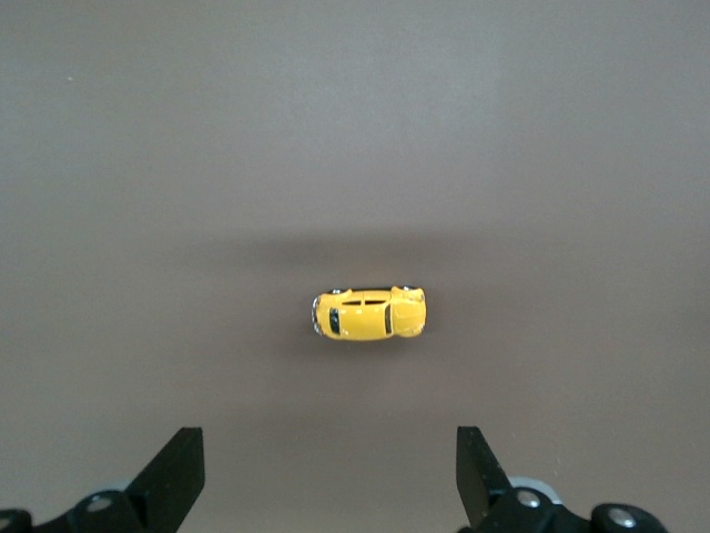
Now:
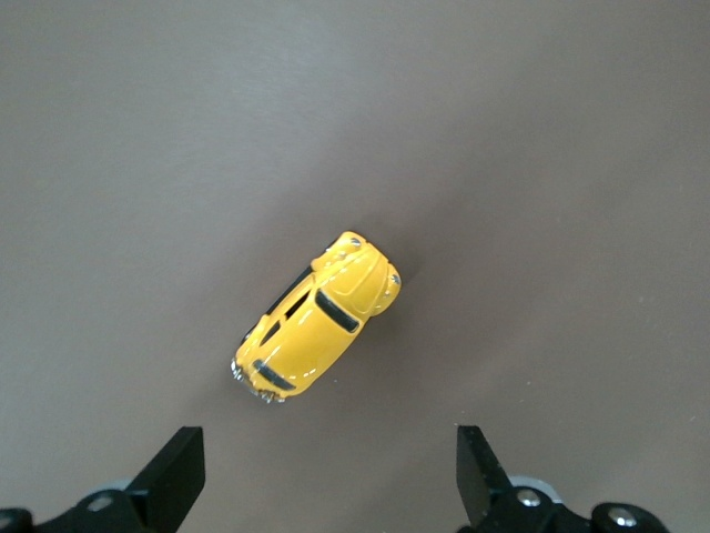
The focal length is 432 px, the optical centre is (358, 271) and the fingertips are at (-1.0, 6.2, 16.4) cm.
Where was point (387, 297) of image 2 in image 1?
[412, 332]
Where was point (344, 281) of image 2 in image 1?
[402, 310]
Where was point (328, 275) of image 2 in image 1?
[398, 301]
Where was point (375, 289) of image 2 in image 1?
[410, 325]
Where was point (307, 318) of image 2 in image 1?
[375, 312]
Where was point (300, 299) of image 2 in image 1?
[376, 300]
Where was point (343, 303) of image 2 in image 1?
[393, 319]
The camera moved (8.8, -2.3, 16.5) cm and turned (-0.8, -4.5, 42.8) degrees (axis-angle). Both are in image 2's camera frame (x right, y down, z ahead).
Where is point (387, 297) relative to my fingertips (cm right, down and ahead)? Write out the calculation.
In image 1: (412, 332)
Lens distortion: small
Corrected for the turn = (412, 332) rotated by (0.8, 4.5, -42.8) degrees = (469, 261)
Parallax in x = 469 − 387 = 82 px
Pixels from centre = 469 − 358 = 111 px
Depth = (focal length × move right − pixels from centre × move ahead) ÷ parallax = (432 × 8.8 − 111 × 16.5) ÷ 82 = (3801.6 − 1831.5) ÷ 82 = 1970.1 ÷ 82 = 24.0 cm
Right of the camera = (x − centre x) × depth ÷ focal length = (387 − 358) × 24.0 ÷ 432 = 1.6 cm
Down from the camera = (y − centre y) × depth ÷ focal length = (297 − 271) × 24.0 ÷ 432 = 1.4 cm
Offset = (right, down, depth) − fingertips = (1.6, 1.4, 24.0) − (-1.0, 6.2, 16.4) = (2.6, -4.8, 7.6) cm
Between the fingers? no
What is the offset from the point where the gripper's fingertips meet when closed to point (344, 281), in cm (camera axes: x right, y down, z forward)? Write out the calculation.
In image 1: (402, 310)
Lens distortion: small
Corrected for the turn = (402, 310) rotated by (0.8, 4.5, -42.8) degrees = (446, 252)
Parallax in x = 446 − 344 = 102 px
Pixels from centre = 446 − 358 = 88 px
Depth = (focal length × move right − pixels from centre × move ahead) ÷ parallax = (432 × 8.8 − 88 × 16.5) ÷ 102 = (3801.6 − 1452) ÷ 102 = 2349.6 ÷ 102 = 23.0 cm
Right of the camera = (x − centre x) × depth ÷ focal length = (344 − 358) × 23.0 ÷ 432 = -0.7 cm
Down from the camera = (y − centre y) × depth ÷ focal length = (281 − 271) × 23.0 ÷ 432 = 0.5 cm
Offset = (right, down, depth) − fingertips = (-0.7, 0.5, 23.0) − (-1.0, 6.2, 16.4) = (0.3, -5.7, 6.6) cm
Between the fingers? no
